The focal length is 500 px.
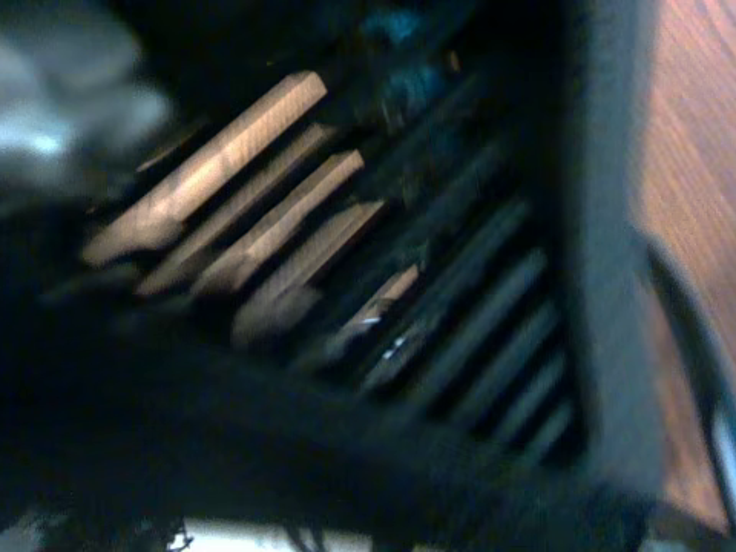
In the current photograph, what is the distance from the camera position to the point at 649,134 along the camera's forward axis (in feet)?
1.164

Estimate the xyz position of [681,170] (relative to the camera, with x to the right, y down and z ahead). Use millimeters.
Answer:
(202, -68, 339)

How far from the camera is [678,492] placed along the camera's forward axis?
0.268 meters

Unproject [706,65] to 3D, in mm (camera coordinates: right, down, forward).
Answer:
(235, -148, 367)

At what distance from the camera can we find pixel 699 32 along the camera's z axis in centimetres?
37.9

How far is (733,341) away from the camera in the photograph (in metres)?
0.292

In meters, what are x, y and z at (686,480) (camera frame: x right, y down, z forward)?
(0.162, 0.105, 0.269)

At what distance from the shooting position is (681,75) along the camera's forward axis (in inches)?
14.47

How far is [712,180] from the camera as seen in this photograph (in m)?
0.332

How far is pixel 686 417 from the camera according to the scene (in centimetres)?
28.1

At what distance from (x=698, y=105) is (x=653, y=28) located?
7.8cm

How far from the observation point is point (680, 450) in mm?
275

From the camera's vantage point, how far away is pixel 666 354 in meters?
0.295
